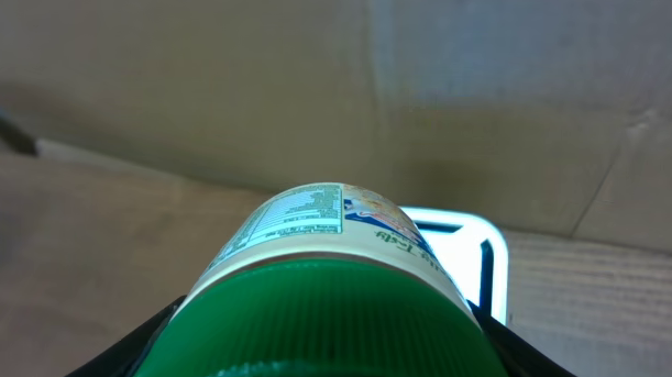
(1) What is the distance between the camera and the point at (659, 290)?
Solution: 0.249 m
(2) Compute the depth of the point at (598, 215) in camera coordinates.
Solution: 0.257 m
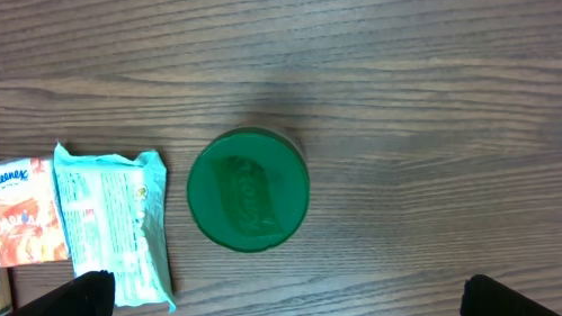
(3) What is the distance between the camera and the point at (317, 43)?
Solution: 0.260 m
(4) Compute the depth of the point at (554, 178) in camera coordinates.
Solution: 0.269 m
